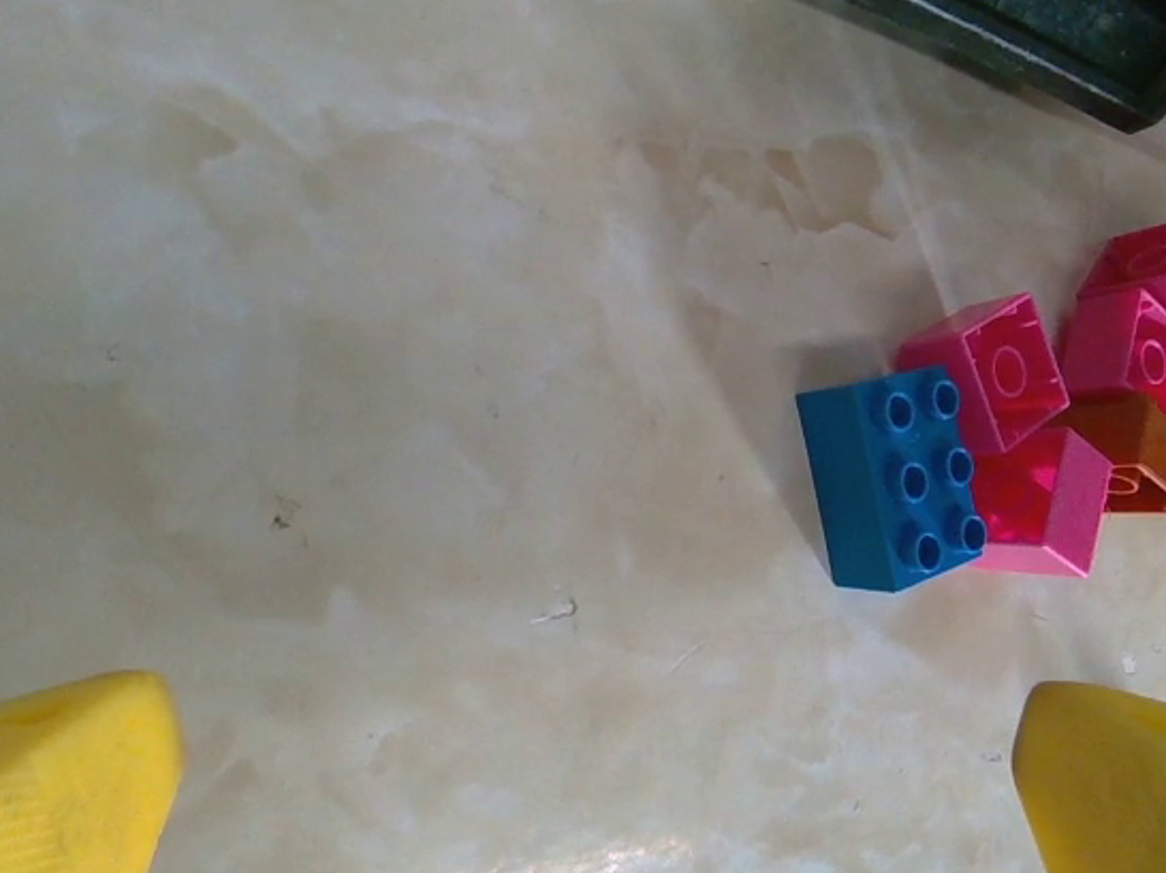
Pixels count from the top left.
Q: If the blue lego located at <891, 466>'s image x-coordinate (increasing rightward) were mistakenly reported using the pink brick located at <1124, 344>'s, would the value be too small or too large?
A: too large
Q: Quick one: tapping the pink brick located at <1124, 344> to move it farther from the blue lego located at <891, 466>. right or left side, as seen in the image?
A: left
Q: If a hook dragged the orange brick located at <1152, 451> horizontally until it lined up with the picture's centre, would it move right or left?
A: left
